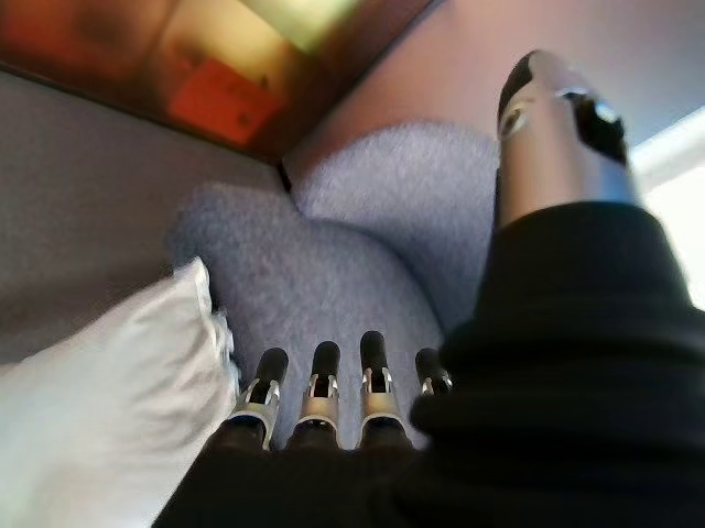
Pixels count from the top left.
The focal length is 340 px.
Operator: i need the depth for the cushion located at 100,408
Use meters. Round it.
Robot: About 0.37m from the camera.
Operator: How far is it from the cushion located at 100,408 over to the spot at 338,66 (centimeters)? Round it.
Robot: Best guess: 117cm.
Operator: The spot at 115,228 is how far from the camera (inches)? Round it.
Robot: It's about 31in away.
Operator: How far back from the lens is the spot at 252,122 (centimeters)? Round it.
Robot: I'd estimate 120cm.
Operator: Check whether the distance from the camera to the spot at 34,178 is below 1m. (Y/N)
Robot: Y
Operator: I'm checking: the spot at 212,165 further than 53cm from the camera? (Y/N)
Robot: Y
